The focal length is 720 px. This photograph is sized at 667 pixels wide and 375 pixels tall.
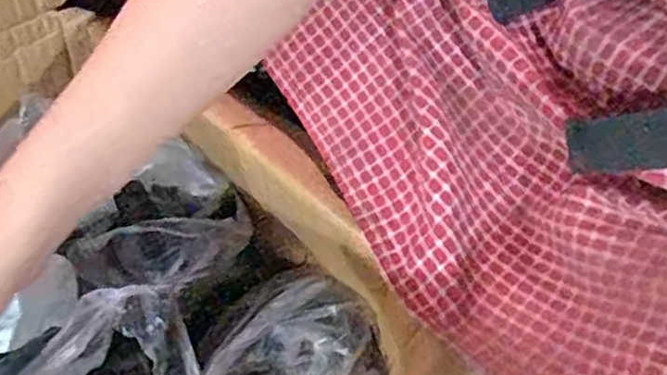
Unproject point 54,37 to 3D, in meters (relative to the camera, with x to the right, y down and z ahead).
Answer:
(-0.209, -0.113, 0.531)

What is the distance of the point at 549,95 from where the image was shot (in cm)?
37.0

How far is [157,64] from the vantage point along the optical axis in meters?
0.360

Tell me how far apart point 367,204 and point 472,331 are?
10.9 centimetres

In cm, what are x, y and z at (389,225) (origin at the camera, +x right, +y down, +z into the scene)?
(3.4, 2.3, 44.5)

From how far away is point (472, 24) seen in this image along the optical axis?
0.413 m

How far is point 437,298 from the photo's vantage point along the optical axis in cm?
41.3

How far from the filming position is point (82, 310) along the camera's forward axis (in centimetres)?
44.5

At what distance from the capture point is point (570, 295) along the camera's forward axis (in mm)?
399

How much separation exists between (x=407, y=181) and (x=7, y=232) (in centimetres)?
23.3

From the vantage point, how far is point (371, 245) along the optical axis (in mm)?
437

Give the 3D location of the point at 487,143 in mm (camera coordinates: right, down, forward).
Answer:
(99, -29, 460)

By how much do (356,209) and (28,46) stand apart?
27.4 cm

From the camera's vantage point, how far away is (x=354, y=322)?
0.491 metres

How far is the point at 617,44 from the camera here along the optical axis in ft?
1.200
